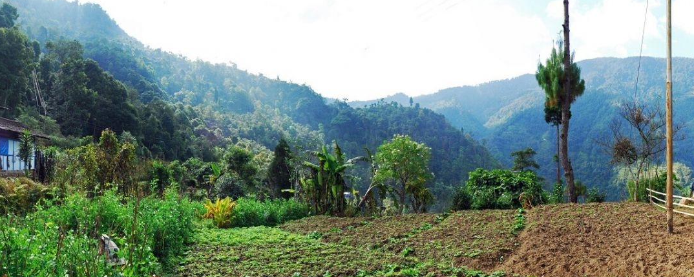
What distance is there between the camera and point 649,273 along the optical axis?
6.45 m

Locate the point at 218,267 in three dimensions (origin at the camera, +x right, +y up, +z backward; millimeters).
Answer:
(-1885, -1894, -7744)

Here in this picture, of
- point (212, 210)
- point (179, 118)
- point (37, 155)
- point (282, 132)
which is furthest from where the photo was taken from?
point (282, 132)

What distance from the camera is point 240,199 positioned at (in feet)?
50.4

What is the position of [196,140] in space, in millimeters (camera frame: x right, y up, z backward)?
(-11900, -198, -42091)

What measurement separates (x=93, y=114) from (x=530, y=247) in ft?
113

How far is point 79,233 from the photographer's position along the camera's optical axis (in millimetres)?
5940

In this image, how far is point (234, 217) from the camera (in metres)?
14.3

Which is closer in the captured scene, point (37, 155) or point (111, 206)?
point (111, 206)

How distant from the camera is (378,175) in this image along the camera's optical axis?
56.8ft

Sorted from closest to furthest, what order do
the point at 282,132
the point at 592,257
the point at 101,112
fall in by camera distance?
the point at 592,257 → the point at 101,112 → the point at 282,132

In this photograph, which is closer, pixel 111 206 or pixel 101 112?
pixel 111 206

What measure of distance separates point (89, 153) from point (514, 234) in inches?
432

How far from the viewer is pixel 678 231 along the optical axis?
325 inches

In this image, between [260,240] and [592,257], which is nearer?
[592,257]

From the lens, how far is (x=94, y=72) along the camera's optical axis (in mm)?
37910

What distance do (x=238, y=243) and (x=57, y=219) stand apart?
3543mm

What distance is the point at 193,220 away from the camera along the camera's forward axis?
1199 centimetres

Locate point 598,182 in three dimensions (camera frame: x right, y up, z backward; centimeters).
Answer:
(2223, -395, -4768)

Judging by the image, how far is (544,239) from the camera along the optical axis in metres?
8.54

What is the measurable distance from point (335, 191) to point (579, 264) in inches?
342

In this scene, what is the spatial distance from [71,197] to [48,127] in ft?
94.8

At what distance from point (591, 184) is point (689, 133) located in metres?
21.7
